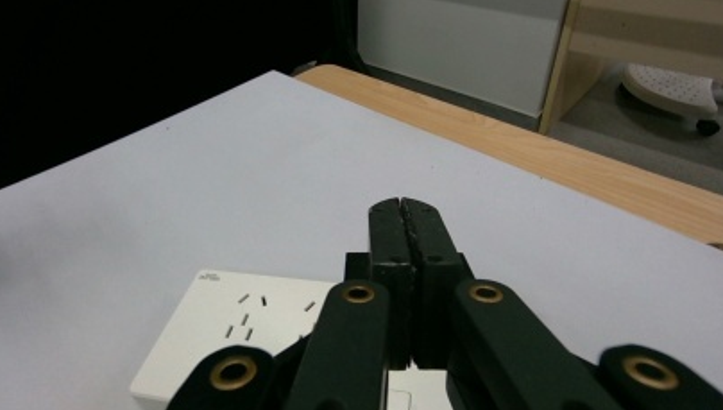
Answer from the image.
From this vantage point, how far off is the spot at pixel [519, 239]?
11.6 inches
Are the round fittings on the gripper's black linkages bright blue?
No, the round fittings are brass-coloured.
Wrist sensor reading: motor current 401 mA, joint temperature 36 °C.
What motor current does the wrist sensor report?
The wrist sensor reports a motor current of 401 mA.
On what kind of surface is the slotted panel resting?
A pale sheet covering a wooden table
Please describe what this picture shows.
A black robotic gripper with its fingers closed extends over a table with a pale covering, partly blocking the view of a white electrical socket panel.
